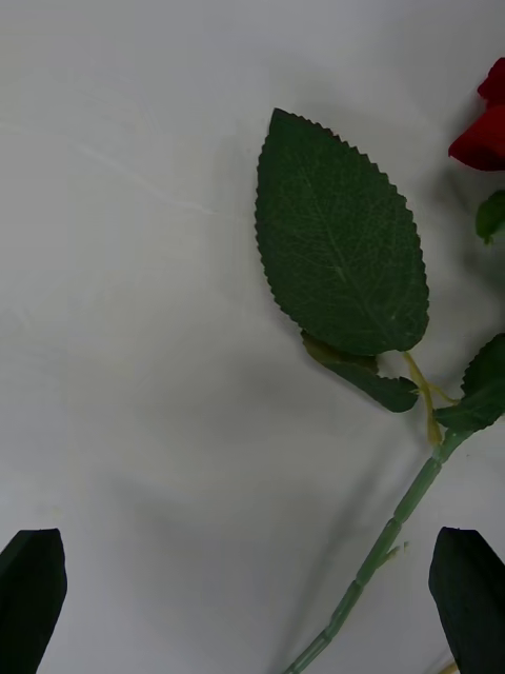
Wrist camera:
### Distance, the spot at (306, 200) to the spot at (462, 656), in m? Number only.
0.109

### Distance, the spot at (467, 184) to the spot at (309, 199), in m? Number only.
0.060

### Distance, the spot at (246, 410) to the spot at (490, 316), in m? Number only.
0.093

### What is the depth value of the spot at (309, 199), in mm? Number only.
108

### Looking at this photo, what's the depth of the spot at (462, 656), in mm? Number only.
85

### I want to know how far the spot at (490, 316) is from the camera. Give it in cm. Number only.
14.4

